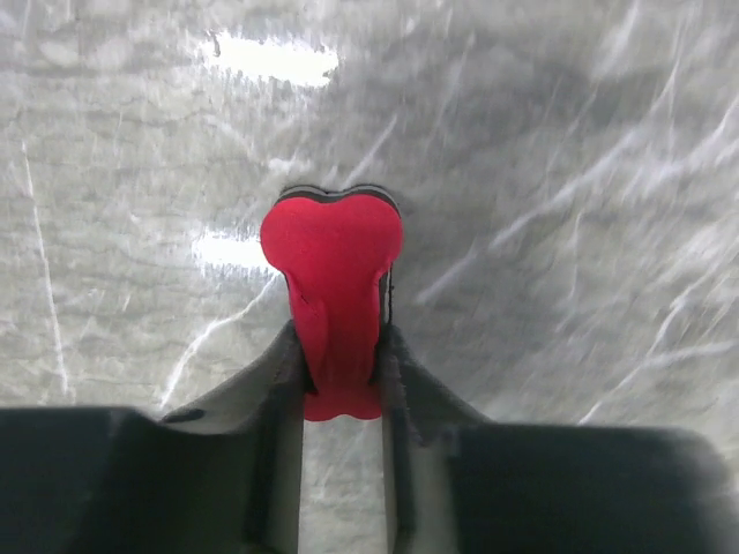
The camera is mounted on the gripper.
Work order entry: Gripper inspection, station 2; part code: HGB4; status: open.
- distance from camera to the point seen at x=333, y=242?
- Approximately 0.118 metres.
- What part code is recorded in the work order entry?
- The recorded part code is HGB4.
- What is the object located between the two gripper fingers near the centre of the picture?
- It is a red, bone-shaped object with dark edges, although its exact purpose is unclear.
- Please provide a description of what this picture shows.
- A bone-shaped object with a red face and dark edges is positioned between the two dark fingers of a gripper, above a grey, marble-patterned surface with pale veins and bright reflections.
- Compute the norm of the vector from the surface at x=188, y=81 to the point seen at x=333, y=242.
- Approximately 0.062 metres.
